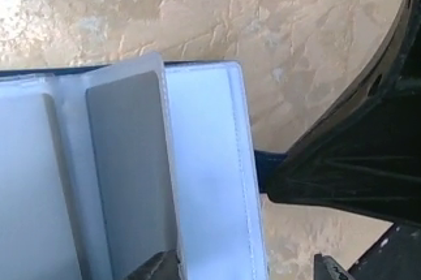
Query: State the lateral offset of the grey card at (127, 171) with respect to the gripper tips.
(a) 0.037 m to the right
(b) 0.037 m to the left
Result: b
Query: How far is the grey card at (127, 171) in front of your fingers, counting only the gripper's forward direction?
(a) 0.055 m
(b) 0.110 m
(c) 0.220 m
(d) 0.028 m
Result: d
